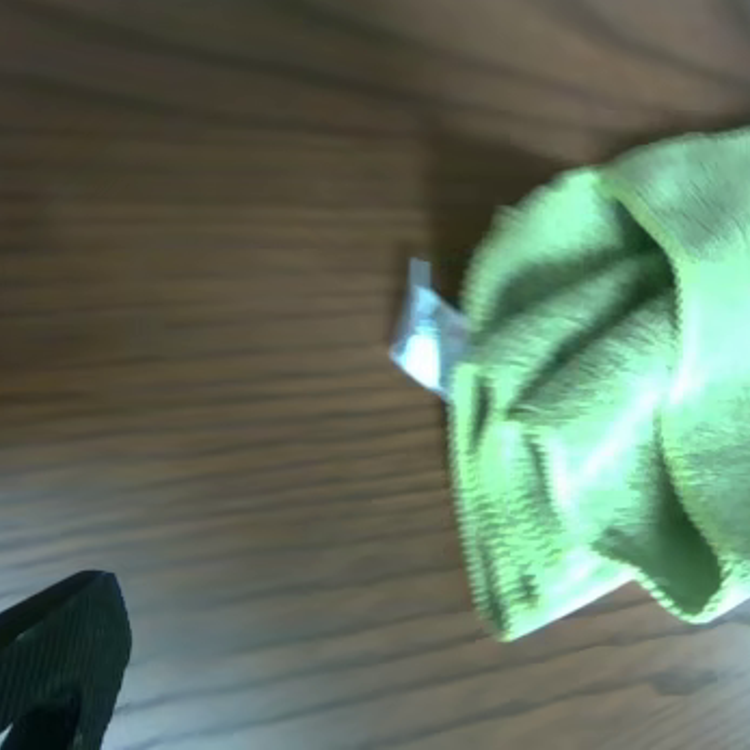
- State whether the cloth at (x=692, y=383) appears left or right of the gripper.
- Should be right.
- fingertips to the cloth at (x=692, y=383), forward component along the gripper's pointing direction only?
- Around 10.3cm forward.
